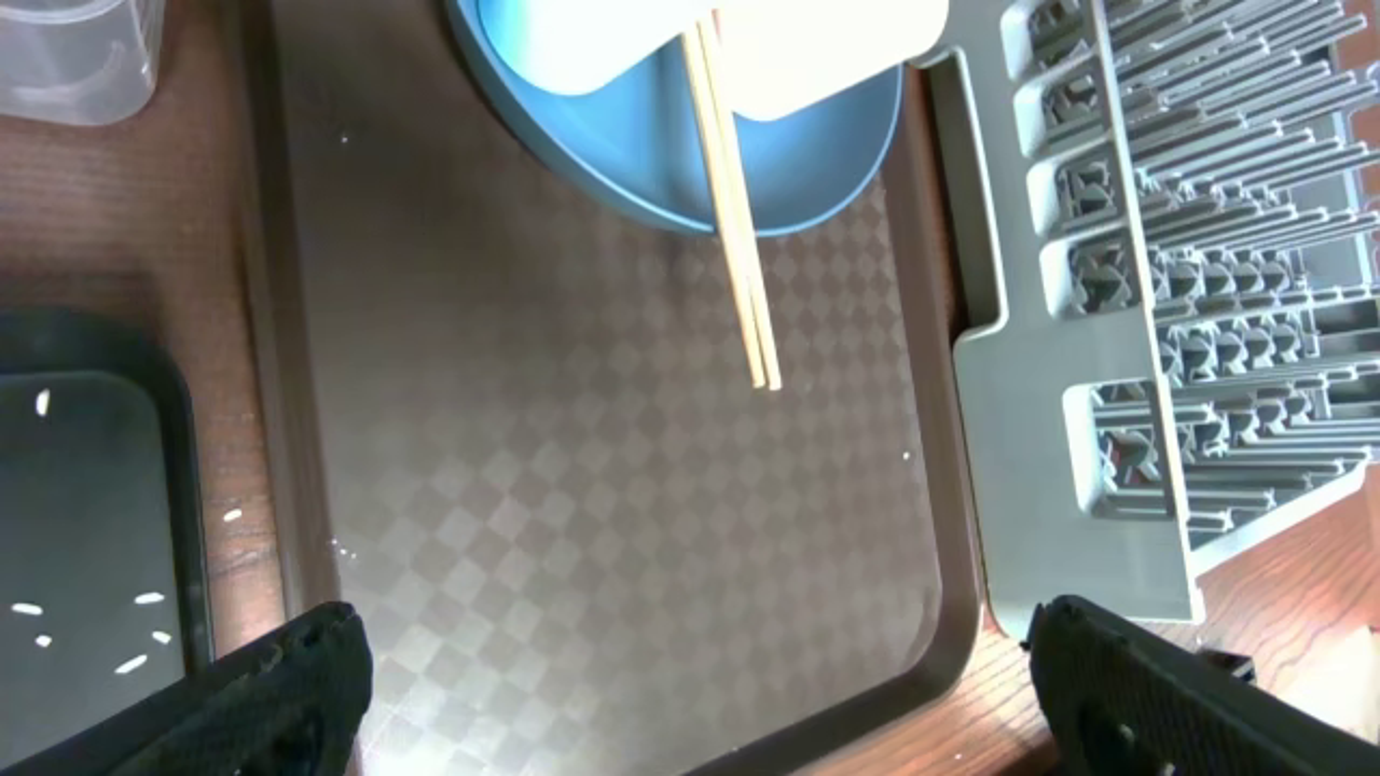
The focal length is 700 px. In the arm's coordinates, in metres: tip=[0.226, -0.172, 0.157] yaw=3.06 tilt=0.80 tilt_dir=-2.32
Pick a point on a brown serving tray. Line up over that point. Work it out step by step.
Brown serving tray: pixel (650, 557)
Going straight down, the gripper lands at: (424, 548)
Error right in the image ≈ 0.084 m
Error up in the image ≈ -0.006 m
Image right, in the arm's axes = (cos(yaw), sin(yaw)) = (cos(3.06), sin(3.06)) = (-0.997, 0.082)
Image up, in the arm's axes = (-sin(yaw), cos(yaw)) = (-0.082, -0.997)
Move = error right × image right + error up × image up = 0.084 × (-0.997, 0.082) + (-0.006) × (-0.082, -0.997) = (-0.083, 0.013) m
Goal = tip + move = (0.226, -0.172) + (-0.083, 0.013) = (0.143, -0.159) m
Distance to move = √((-0.083)² + 0.013²) = 0.084 m
Lined up to begin with (within 0.02 m)? 0.084 ≥ 0.02, so no
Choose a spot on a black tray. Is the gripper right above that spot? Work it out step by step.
Black tray: pixel (98, 440)
Going straight down, the gripper lands at: (424, 548)
Error right in the image ≈ -0.088 m
Error up in the image ≈ 0.031 m
Image right, in the arm's axes = (cos(yaw), sin(yaw)) = (cos(3.06), sin(3.06)) = (-0.997, 0.082)
Image up, in the arm's axes = (-sin(yaw), cos(yaw)) = (-0.082, -0.997)
Move = error right × image right + error up × image up = -0.088 × (-0.997, 0.082) + 0.031 × (-0.082, -0.997) = (0.085, -0.038) m
Goal = tip + move = (0.226, -0.172) + (0.085, -0.038) = (0.311, -0.210) m
Distance to move = √(0.085² + (-0.038)²) = 0.093 m
Lined up (within 0.02 m)? 0.093 ≥ 0.02, so no
